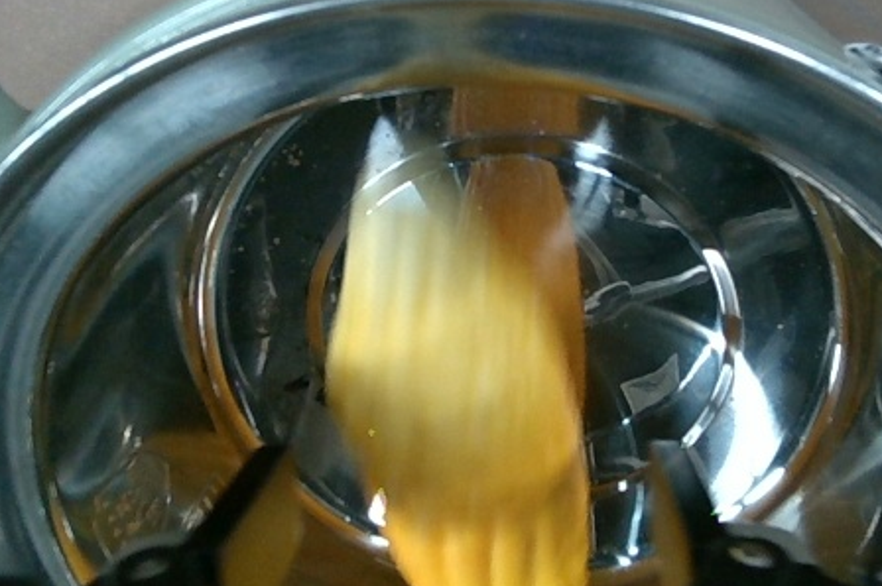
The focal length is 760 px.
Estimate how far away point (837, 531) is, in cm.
17.6
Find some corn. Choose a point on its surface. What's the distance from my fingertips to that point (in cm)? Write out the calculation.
Where the fingertips would meet: at (476, 465), depth ≈ 16.4 cm
Corn: at (463, 382), depth ≈ 15.2 cm
Forward = object depth − fingertip depth = 15.2 − 16.4 = -1.2 cm
Right of the fingertips ≈ -0.2 cm
Down from the fingertips ≈ -2.1 cm
Total distance = √(forward² + right² + down²) = √((-1.2)² + (-0.2)² + (-2.1)²) = 2.4 cm
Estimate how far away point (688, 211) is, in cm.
17.7
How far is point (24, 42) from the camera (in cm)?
24.6
